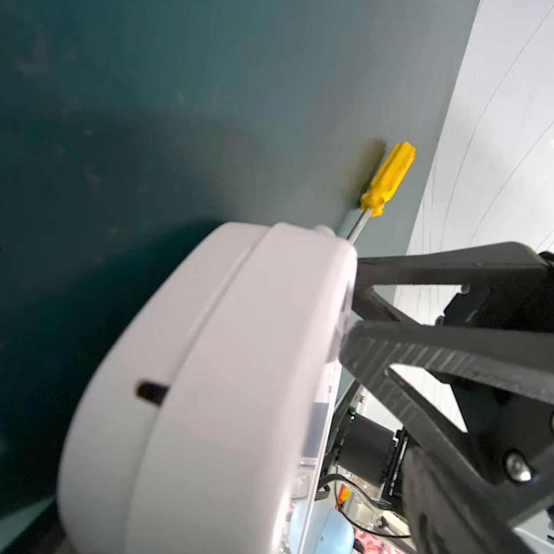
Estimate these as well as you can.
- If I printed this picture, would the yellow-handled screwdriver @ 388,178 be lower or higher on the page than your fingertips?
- higher
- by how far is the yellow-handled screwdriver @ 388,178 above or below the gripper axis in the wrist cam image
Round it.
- up by 0.04 meters
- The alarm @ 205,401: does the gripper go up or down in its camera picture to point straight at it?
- up
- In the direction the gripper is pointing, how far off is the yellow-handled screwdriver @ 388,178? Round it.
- 0.17 meters
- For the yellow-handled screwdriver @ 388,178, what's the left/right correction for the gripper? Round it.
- right by 0.08 meters
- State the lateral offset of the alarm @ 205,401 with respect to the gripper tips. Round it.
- left by 0.01 meters
